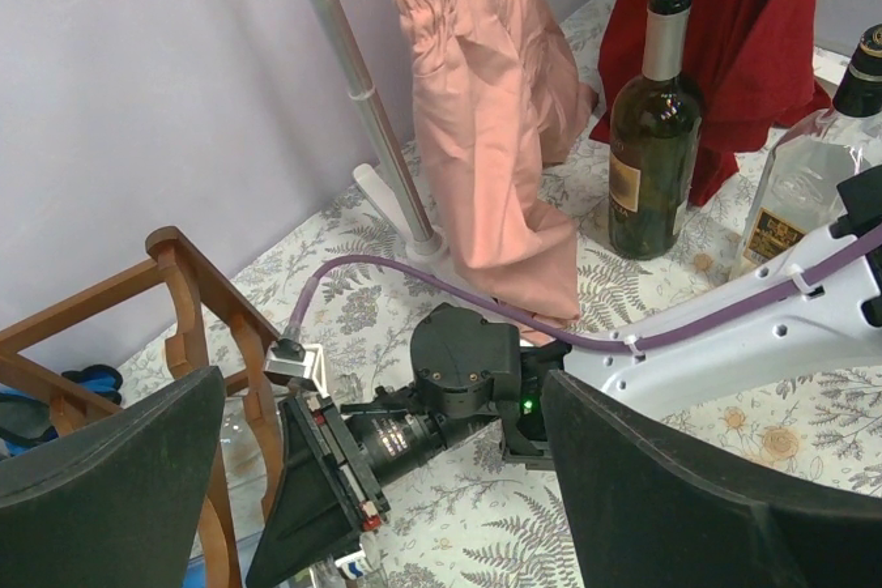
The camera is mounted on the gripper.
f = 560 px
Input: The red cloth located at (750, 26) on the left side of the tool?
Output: Nope.
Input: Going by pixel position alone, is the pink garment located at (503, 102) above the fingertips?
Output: Yep.
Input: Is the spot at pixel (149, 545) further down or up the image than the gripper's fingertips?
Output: Down.
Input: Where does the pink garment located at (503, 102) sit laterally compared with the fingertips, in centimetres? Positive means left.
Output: -8.4
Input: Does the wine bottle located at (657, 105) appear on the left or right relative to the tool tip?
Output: right
